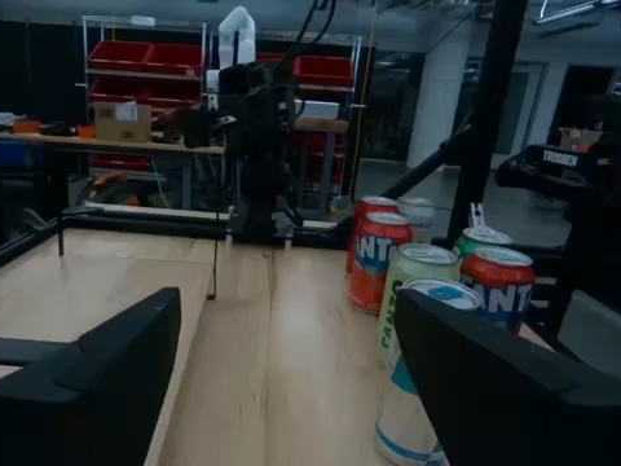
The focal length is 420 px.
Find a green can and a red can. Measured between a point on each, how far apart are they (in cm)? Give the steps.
Green can: pixel (479, 237), depth: about 46.4 cm
Red can: pixel (387, 231), depth: about 49.6 cm
Gap in the image plane: about 9.3 cm
Depth gap = 49.6 - 46.4 = 3.2 cm
Straight-line distance = sqrt(gap in the image plane^2 + depth gap^2) = sqrt(9.3^2 + 3.2^2) = 9.8 cm
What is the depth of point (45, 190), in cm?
275.8
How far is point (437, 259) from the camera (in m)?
0.390
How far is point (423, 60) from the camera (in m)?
4.272
